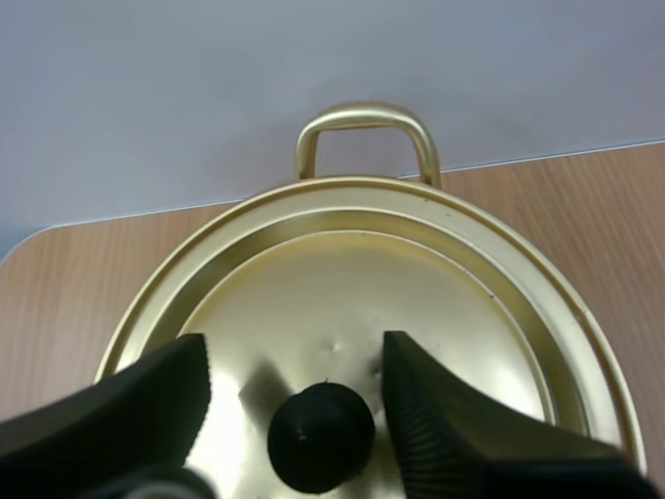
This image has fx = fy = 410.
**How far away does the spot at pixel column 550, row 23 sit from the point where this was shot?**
13.5 centimetres.

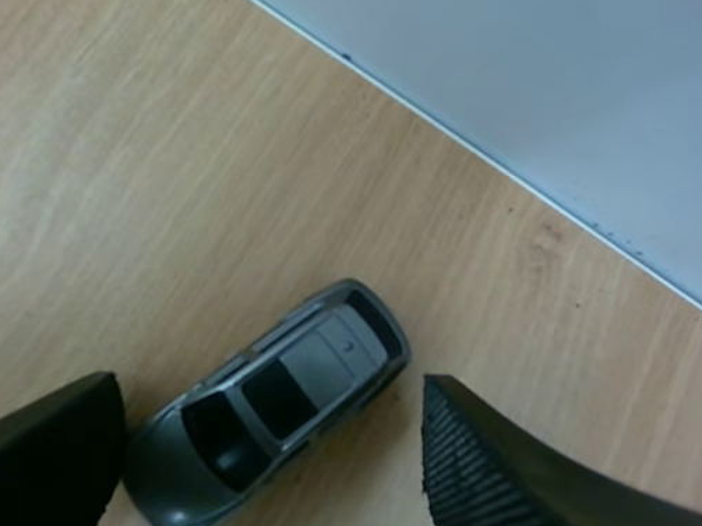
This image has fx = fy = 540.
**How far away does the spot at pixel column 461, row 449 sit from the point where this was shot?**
9.3 centimetres.

